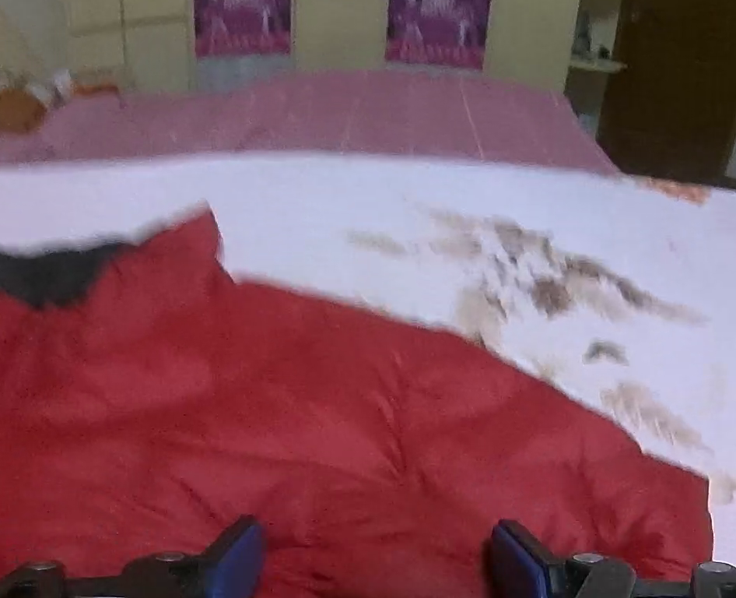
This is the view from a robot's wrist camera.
How far from the camera would you say the spot at pixel <519, 5> is?
Approximately 2020 mm.
What's the distance between the spot at pixel <124, 194> and the brown door @ <676, 9>?
Approximately 2888 mm.
For this image, determine the depth of the brown door @ <676, 9>.
Approximately 2303 mm.
I want to know how far the spot at pixel <623, 157> is from the camera.
Approximately 2754 mm.
How far does the spot at pixel <124, 194> lie from the point of view of this shot?
Approximately 396 mm.
Which is the more faraway one, the spot at pixel <35, 104> or the spot at pixel <383, 375>?
The spot at pixel <35, 104>.
Which has the larger distance to the camera, the spot at pixel <204, 596> or the spot at pixel <128, 342>?
The spot at pixel <128, 342>.
